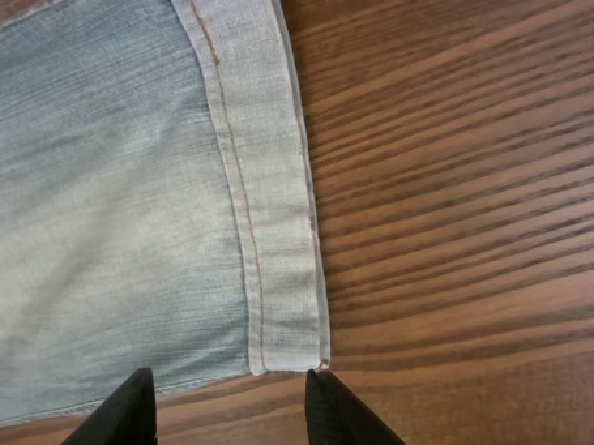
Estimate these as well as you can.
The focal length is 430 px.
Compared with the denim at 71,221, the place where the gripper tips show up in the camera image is lower.
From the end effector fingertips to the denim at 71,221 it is 14.2 centimetres.
